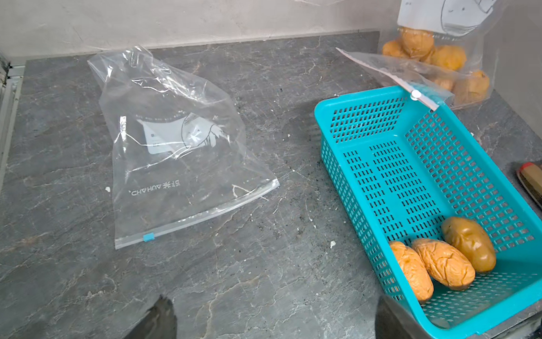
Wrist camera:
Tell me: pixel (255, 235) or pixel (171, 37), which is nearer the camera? pixel (255, 235)
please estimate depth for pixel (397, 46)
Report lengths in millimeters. 658
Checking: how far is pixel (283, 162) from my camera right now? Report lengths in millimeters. 501
